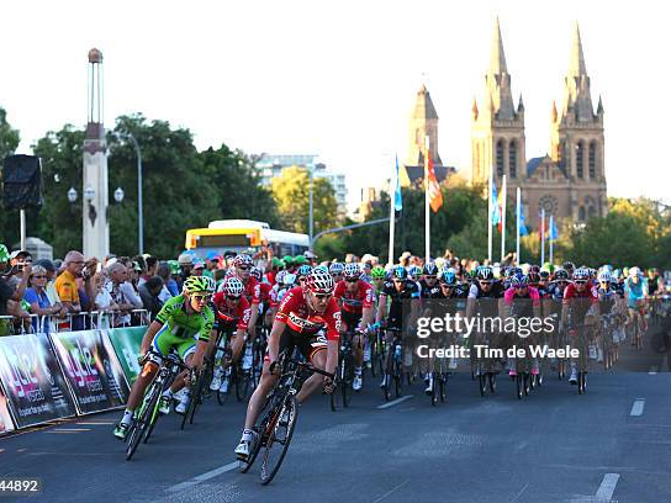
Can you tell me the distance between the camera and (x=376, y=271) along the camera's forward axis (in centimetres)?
2508

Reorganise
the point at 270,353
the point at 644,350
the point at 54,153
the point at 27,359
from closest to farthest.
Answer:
1. the point at 270,353
2. the point at 27,359
3. the point at 644,350
4. the point at 54,153

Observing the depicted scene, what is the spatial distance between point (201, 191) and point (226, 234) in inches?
1496

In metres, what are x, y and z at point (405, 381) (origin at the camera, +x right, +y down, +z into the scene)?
(1.14, 2.14, 24.83)

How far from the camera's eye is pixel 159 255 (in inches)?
3014

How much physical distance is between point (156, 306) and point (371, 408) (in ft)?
14.0

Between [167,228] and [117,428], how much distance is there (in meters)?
61.5

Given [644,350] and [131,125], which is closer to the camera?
[644,350]

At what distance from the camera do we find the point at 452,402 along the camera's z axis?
2061 cm

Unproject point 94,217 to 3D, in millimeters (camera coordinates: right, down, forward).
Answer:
(-6564, -923, 41151)

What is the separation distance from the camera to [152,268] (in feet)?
75.9

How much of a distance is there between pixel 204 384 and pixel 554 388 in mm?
6268

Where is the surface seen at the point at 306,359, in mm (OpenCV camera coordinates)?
(-262, 975, 13656)

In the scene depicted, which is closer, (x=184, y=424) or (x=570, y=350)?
(x=184, y=424)

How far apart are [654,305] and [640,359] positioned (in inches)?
512

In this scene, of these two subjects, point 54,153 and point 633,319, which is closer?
point 633,319

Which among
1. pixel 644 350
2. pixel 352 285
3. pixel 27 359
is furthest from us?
pixel 644 350

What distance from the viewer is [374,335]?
23563mm

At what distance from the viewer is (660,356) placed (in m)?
32.6

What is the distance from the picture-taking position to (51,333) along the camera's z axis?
58.6 feet

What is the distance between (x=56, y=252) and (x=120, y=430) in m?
61.7

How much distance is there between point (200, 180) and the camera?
7918 centimetres

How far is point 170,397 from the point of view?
15.8m
